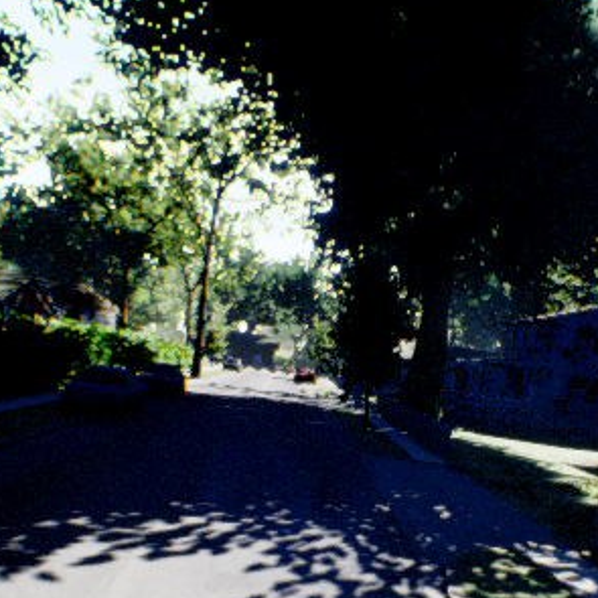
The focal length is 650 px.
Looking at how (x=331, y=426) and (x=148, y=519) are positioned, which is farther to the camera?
(x=331, y=426)

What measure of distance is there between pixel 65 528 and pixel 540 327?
1657 inches

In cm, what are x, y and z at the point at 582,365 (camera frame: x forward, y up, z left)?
(4345, -475, -2018)

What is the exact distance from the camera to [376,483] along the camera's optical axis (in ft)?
54.0

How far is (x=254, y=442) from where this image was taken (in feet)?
70.3

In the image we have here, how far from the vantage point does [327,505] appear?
13.2 m

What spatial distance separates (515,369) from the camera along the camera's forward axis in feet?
164

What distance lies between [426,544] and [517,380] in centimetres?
4091

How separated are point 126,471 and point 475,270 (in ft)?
101

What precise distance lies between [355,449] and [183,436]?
605 cm

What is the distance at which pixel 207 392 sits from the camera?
1631 inches

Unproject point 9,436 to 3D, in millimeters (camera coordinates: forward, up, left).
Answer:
(16889, -3566, 6937)

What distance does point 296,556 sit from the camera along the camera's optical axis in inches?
377

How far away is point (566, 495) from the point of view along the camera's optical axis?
18.2m

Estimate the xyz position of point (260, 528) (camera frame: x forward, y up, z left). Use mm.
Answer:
(11020, -4036, 659)

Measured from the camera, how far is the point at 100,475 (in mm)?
14024

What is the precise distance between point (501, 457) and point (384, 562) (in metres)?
18.4

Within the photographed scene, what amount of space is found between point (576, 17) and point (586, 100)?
335cm

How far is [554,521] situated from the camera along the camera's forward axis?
1413 cm
